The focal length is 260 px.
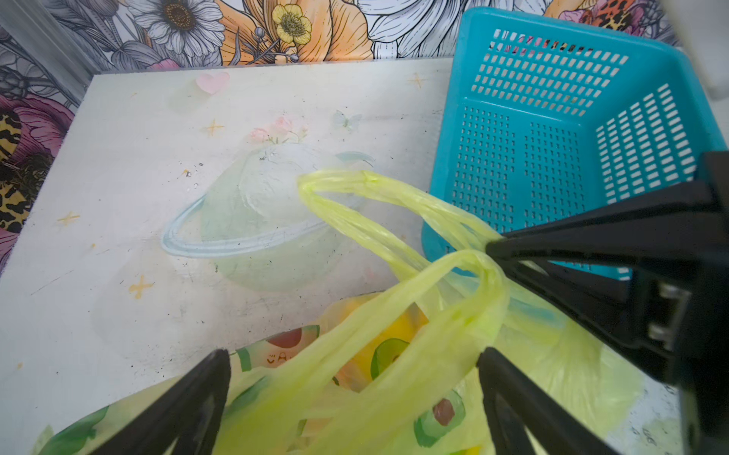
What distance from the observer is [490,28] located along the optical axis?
336 mm

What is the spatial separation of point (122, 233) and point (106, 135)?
0.160 meters

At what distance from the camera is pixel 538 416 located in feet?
0.208

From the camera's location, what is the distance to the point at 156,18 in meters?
0.387

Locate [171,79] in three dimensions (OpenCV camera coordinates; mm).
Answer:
(-296, -210, 411)

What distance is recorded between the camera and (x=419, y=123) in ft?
1.271

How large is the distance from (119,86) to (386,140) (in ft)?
1.396

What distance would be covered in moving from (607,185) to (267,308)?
0.438 m

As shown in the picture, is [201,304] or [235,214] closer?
[201,304]

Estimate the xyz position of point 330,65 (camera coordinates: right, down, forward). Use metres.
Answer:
(-0.043, -0.246, 0.438)

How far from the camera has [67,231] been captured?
30.2cm

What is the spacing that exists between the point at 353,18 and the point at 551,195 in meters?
0.386

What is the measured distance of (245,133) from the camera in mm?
371

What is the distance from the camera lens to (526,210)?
0.326 m

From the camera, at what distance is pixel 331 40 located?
1.446 feet

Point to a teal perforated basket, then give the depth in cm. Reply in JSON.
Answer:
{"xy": [553, 137], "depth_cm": 37.7}

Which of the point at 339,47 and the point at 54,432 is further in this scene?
the point at 339,47

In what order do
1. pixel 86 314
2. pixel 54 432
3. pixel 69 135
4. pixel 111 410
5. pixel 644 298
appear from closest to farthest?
1. pixel 644 298
2. pixel 111 410
3. pixel 54 432
4. pixel 86 314
5. pixel 69 135
